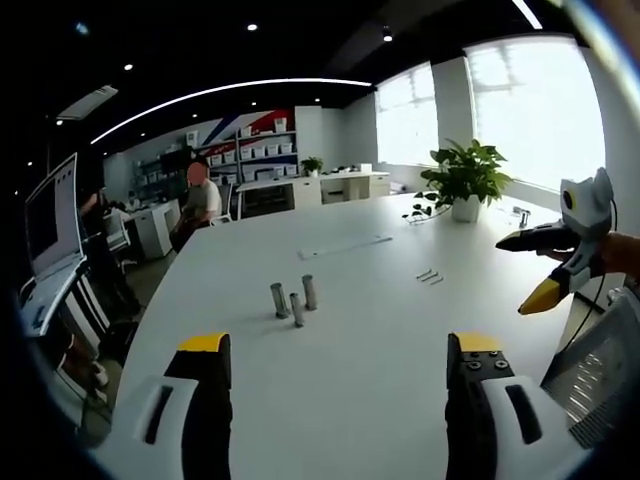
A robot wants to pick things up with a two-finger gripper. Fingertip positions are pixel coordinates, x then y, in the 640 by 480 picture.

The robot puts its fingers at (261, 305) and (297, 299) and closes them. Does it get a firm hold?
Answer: Yes

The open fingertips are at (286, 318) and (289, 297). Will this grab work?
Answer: No

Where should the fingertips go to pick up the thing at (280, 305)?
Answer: [[267, 302], [290, 296]]

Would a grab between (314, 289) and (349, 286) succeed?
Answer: No

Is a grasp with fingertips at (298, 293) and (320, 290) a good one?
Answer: Yes

